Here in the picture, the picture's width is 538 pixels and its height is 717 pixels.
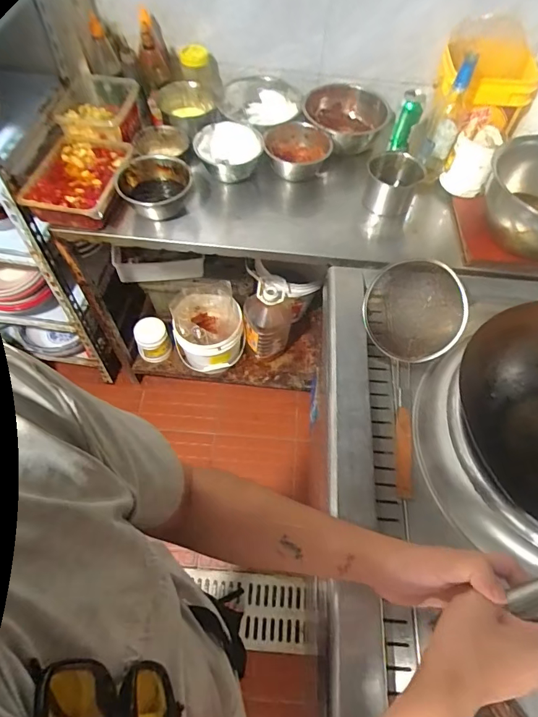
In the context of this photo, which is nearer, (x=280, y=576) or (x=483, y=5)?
(x=483, y=5)

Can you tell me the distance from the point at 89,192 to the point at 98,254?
51.9 cm

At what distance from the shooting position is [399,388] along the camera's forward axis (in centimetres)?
85.1

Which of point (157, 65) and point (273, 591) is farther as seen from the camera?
point (273, 591)

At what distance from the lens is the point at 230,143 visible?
1.089m

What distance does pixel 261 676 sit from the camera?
1.274 meters

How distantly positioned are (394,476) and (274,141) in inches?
35.82

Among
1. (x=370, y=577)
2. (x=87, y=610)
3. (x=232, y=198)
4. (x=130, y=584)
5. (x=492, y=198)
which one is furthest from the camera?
(x=232, y=198)

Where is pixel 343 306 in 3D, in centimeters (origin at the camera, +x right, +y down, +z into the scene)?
(16.7, -11.7, 94.5)

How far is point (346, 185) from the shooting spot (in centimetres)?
120.4

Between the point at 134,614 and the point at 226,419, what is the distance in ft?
4.634

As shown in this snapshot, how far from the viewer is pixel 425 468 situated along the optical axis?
78.5 centimetres

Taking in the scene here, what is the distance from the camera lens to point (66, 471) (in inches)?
10.60

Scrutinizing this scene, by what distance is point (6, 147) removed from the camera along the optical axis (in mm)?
934

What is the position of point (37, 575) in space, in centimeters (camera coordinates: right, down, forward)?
(-12.5, 11.7, 22.7)

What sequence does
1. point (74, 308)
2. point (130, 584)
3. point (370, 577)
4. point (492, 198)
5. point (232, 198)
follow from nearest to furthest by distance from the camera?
point (130, 584) < point (370, 577) < point (492, 198) < point (232, 198) < point (74, 308)

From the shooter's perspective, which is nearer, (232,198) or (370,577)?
(370,577)

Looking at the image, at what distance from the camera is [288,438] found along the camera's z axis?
1.620 m

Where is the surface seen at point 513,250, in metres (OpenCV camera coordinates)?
(0.534, -0.235, 0.922)

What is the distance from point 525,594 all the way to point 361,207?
89.5 centimetres

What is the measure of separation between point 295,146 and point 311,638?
1442 mm

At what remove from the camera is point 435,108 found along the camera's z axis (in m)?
1.026

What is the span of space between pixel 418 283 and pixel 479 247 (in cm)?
30.9
